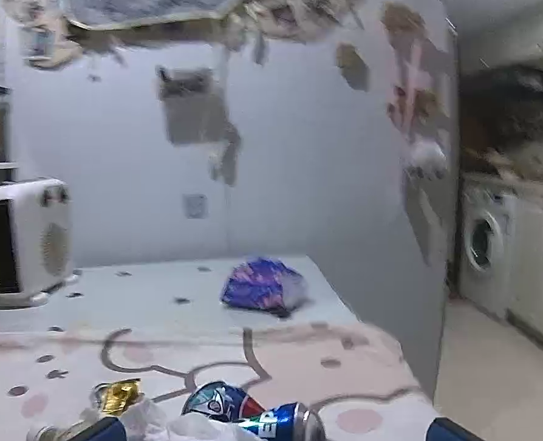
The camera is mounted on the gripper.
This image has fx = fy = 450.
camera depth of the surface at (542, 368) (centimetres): 195.9
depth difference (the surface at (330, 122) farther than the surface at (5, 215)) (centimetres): 38.2
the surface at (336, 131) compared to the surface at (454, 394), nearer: surface at (336, 131)
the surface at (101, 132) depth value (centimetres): 107.5
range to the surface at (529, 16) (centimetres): 223.0
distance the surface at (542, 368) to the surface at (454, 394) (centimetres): 62.4
